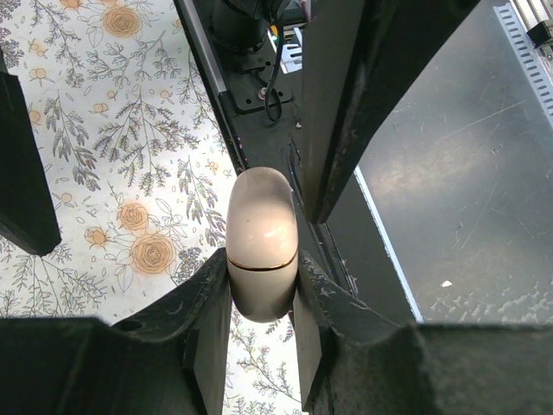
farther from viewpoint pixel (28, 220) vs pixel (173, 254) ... pixel (173, 254)
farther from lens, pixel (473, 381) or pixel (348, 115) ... pixel (348, 115)
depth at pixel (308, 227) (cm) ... 41.1
